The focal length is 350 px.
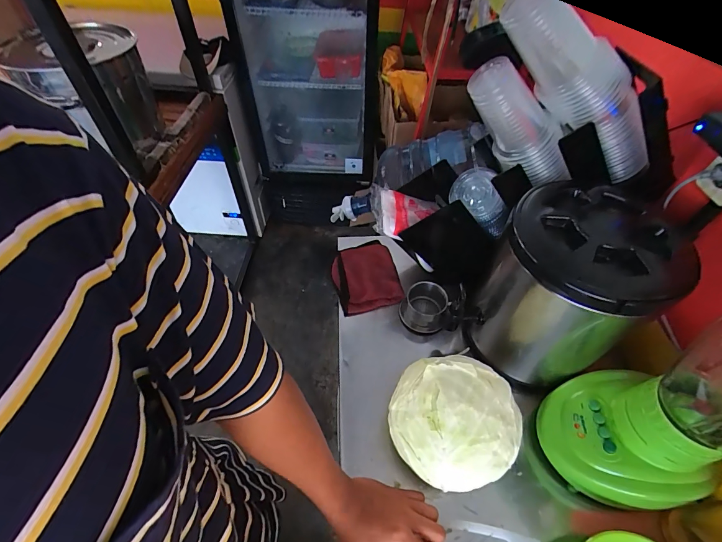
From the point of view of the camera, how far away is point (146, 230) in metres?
0.214

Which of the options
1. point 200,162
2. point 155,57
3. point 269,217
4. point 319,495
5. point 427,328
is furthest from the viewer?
point 269,217

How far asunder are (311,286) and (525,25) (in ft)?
4.469

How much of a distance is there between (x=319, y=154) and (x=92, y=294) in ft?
5.291

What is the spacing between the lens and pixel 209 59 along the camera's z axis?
116.9 centimetres

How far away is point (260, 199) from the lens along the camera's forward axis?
1.780m

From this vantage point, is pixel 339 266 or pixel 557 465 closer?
pixel 557 465

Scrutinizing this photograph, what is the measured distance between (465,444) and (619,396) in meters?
0.246

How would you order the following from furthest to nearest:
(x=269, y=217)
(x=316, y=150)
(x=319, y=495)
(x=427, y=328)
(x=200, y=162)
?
(x=269, y=217)
(x=316, y=150)
(x=200, y=162)
(x=427, y=328)
(x=319, y=495)

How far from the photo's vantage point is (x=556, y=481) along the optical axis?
0.532m

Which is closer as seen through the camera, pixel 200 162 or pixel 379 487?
pixel 379 487

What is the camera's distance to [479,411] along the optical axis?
456 millimetres

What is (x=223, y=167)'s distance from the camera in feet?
4.807

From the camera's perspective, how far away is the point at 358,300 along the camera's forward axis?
683 mm

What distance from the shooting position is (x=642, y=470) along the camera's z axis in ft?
1.442

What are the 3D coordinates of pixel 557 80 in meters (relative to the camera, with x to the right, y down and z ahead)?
(0.252, -0.245, 0.447)

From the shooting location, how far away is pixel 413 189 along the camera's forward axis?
655 mm

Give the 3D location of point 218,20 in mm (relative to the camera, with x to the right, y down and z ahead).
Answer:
(-477, -839, 1162)

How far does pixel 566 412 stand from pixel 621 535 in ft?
0.474

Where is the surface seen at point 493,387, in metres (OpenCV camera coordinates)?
(0.184, 0.162, 0.482)

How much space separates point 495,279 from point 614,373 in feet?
0.719

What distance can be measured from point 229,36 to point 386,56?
546 mm

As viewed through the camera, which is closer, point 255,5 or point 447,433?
point 447,433
